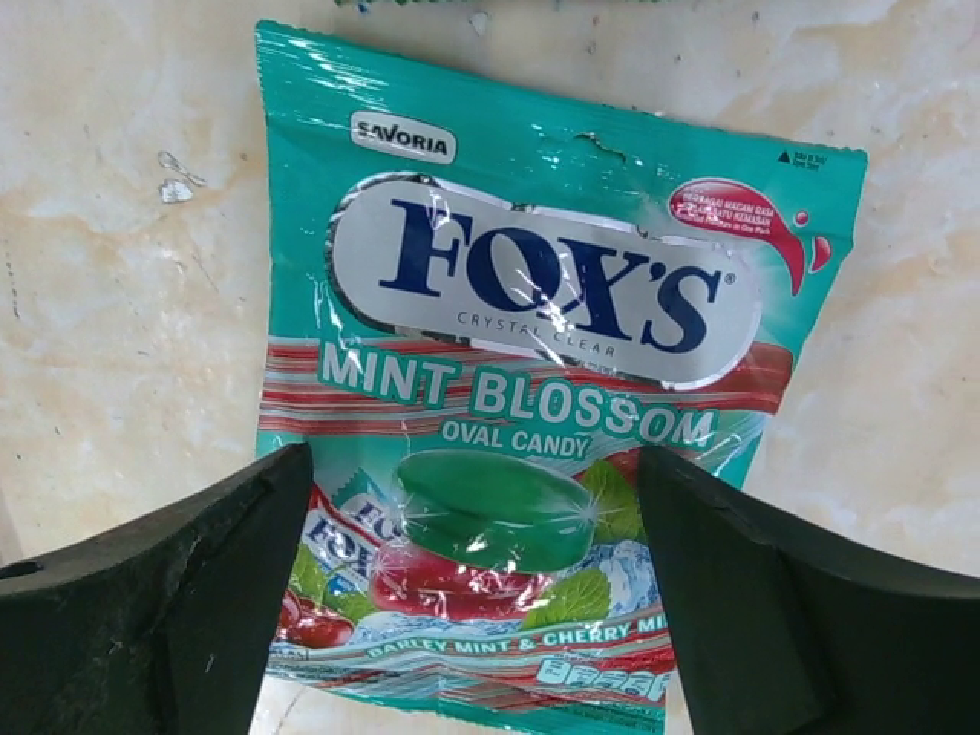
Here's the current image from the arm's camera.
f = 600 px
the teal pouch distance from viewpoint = 13.5 centimeters.
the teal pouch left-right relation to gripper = Right.
